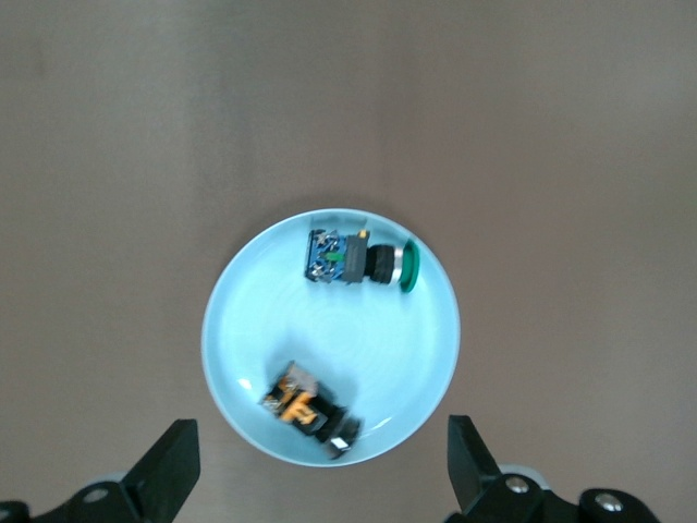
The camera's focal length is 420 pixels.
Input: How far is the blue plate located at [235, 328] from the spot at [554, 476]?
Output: Approximately 29.5 centimetres.
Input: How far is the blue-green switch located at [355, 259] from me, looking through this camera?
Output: Roughly 28.4 centimetres from the viewpoint.
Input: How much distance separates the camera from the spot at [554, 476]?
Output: I'd say 35.7 centimetres.
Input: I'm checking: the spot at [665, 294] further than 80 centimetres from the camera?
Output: No
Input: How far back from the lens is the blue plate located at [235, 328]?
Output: 29.6 centimetres, roughly.
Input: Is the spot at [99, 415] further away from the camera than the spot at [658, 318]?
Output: No
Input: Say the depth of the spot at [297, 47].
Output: 30.1 centimetres, roughly.
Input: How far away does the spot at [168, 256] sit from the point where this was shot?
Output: 28.8 centimetres or so.
